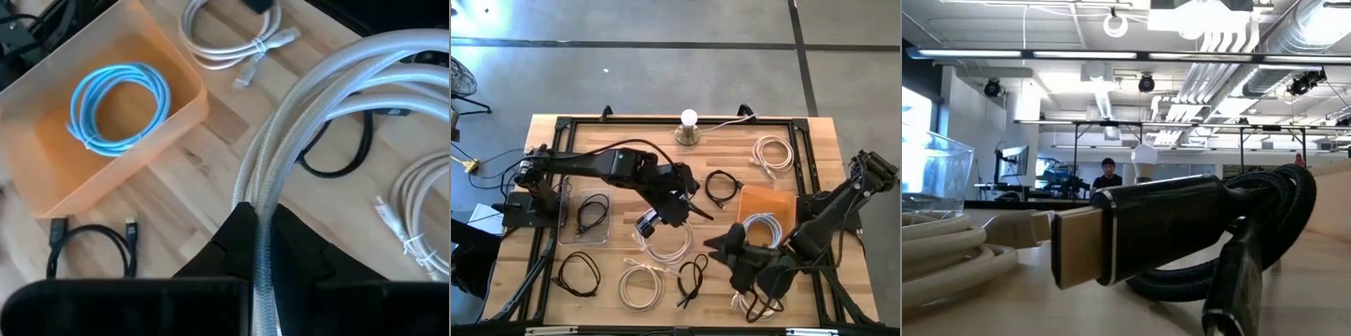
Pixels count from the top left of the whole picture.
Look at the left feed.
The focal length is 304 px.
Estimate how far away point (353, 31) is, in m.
0.400
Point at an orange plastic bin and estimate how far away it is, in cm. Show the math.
Position in the image: (56, 160)
Edge pixels: (12, 174), (177, 48)
Size in the image = sqrt((177 - 12)^2 + (174 - 48)^2) = 208 px
Real size: about 27.7 cm
Distance from the camera = focal length * real size / size in the image = 304 * 27.7 / 208 = 40.5 cm
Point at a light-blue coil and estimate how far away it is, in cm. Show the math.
Position in the image: (116, 103)
Edge pixels: (76, 137), (159, 72)
Size in the image = sqrt((159 - 76)^2 + (137 - 72)^2) = 105 px
Real size: about 14.2 cm
Distance from the camera = focal length * real size / size in the image = 304 * 14.2 / 105 = 41.1 cm
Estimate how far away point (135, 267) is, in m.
0.374
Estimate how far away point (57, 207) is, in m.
0.356
